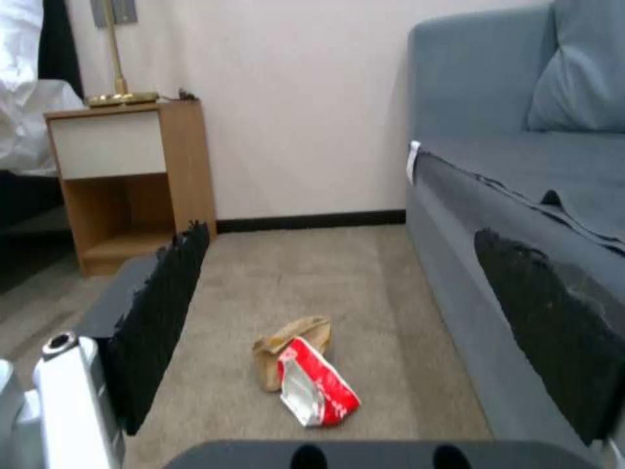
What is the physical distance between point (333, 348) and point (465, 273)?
0.334 metres

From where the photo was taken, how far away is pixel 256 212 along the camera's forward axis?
1402 mm

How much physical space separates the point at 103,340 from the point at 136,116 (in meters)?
1.106

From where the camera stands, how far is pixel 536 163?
0.567 m

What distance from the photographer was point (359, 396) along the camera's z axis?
2.087 ft

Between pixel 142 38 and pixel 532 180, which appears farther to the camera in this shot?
pixel 142 38

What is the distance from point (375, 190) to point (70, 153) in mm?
1111

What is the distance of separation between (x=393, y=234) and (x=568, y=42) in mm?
695

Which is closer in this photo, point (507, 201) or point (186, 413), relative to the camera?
point (507, 201)

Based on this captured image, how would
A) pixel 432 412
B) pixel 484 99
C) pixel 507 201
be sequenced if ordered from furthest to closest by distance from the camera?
pixel 484 99, pixel 432 412, pixel 507 201

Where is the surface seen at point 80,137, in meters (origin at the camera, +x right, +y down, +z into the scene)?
(-0.758, -0.242, 1.027)

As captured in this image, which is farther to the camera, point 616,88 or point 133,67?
point 133,67

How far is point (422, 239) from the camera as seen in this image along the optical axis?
0.883 m

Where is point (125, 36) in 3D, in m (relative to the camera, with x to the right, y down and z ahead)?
(-0.761, -0.611, 1.283)

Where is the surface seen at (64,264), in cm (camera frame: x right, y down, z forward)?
(-99.2, 8.7, 125.7)

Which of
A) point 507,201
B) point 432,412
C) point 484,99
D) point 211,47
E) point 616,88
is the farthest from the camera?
point 211,47

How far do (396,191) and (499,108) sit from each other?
43.2 cm

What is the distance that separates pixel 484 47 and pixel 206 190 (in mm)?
1091

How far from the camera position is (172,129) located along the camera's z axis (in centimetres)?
106.5

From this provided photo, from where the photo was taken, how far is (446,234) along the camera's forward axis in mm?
655

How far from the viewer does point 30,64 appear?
1.099 metres

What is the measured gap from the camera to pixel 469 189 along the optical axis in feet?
1.843

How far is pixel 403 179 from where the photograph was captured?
1.317 meters
